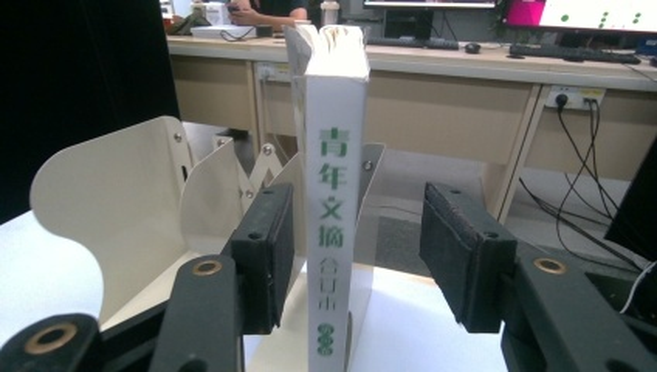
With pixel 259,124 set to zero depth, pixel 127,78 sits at -1 foot.
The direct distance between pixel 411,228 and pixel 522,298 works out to 5 feet.
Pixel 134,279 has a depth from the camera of 1 foot.
